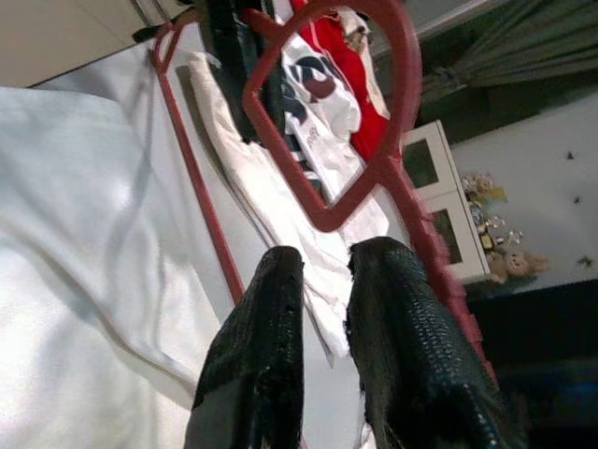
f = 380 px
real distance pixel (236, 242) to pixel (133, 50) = 15.1 cm
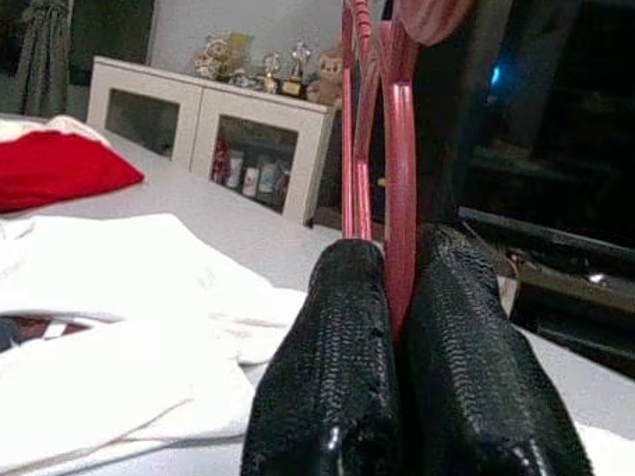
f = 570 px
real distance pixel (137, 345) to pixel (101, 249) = 24.9 cm
